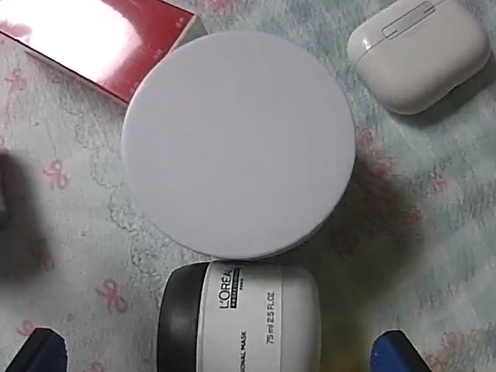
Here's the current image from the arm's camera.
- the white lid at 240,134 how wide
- About 6.7 cm.
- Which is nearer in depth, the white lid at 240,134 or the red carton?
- The white lid.
